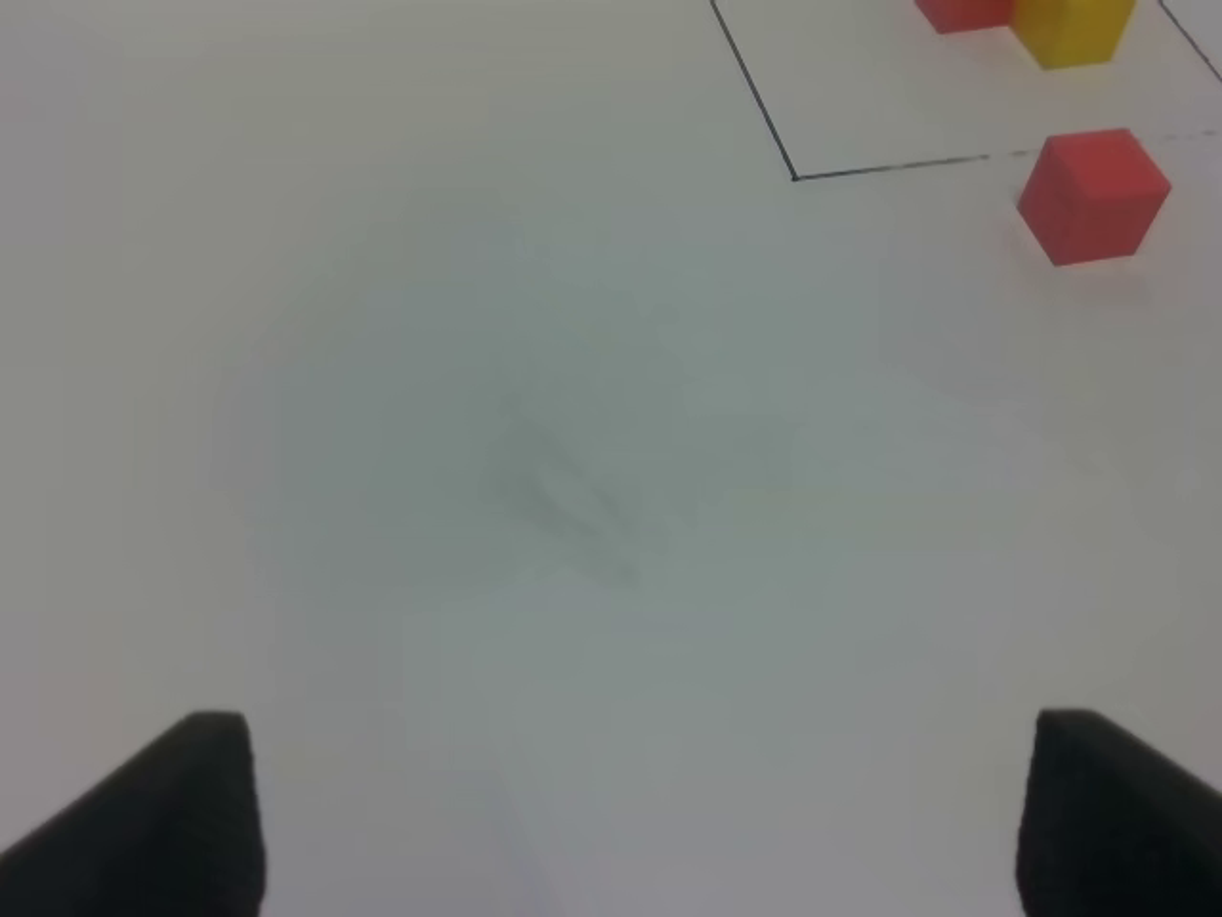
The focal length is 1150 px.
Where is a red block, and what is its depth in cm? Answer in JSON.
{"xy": [1095, 193], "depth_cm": 43.6}
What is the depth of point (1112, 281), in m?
0.46
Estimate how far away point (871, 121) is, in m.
0.51
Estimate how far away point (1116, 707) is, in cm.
34.7
